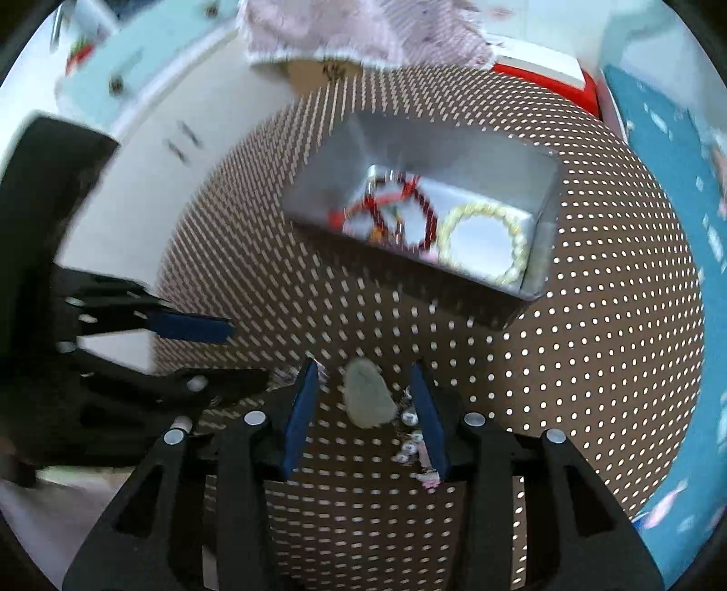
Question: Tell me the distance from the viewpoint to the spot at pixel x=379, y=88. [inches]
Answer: around 10.3 in

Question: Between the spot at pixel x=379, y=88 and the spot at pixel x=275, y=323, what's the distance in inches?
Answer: around 11.1 in

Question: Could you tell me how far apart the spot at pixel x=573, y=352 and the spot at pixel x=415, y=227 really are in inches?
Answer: around 5.5 in

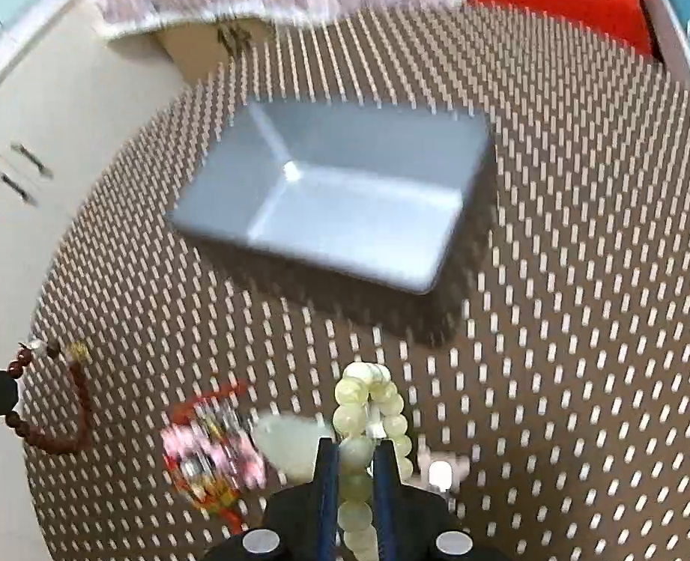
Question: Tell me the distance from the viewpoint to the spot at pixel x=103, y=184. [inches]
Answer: around 15.1 in

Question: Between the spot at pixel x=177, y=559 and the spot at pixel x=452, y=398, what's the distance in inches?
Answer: around 6.7 in

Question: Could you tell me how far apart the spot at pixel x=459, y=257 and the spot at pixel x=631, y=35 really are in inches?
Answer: around 46.6 in

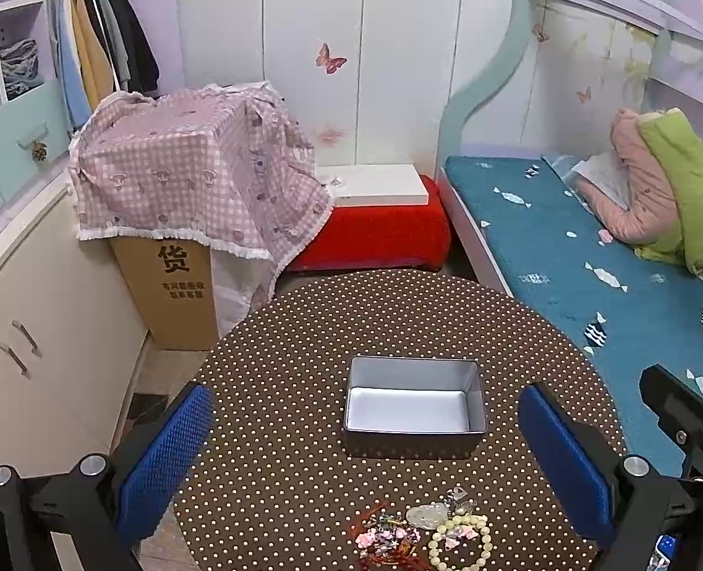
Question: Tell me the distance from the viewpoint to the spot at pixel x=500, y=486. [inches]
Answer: around 13.2 in

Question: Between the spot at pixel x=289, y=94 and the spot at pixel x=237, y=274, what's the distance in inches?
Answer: around 32.0 in

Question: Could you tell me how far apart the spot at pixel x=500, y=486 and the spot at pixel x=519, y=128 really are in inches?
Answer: around 64.2 in

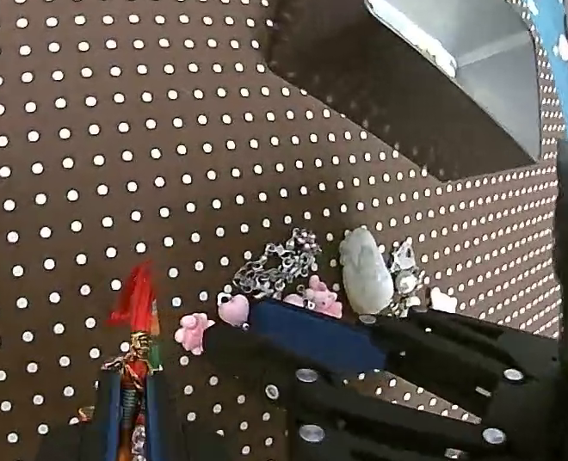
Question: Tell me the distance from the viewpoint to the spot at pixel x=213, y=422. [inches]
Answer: around 7.8 in

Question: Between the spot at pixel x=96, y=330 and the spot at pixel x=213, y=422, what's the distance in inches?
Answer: around 2.4 in

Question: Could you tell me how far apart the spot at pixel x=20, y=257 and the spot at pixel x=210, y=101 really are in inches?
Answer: around 3.9 in

